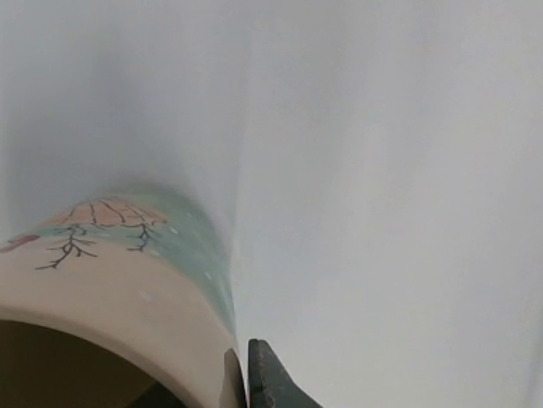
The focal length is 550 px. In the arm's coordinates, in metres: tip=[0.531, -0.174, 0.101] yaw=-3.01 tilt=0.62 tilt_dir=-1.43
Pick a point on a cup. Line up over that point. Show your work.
Cup: pixel (103, 302)
Spot straight below the gripper: (225, 350)
Offset right in the picture ≈ -0.021 m
Offset up in the picture ≈ 0.027 m
Picture right, in the arm's axes = (cos(yaw), sin(yaw)) = (cos(-3.01), sin(-3.01)) = (-0.991, -0.131)
Picture up, in the arm's axes = (-sin(yaw), cos(yaw)) = (0.131, -0.991)
Move = offset right × picture right + offset up × picture up = -0.021 × (-0.991, -0.131) + 0.027 × (0.131, -0.991) = (0.024, -0.024) m
Target = tip + move = (0.531, -0.174) + (0.024, -0.024) = (0.555, -0.198) m
Distance to move = √(0.024² + (-0.024)²) = 0.034 m
Lined up already (within 0.02 m)? 0.034 ≥ 0.02, so no
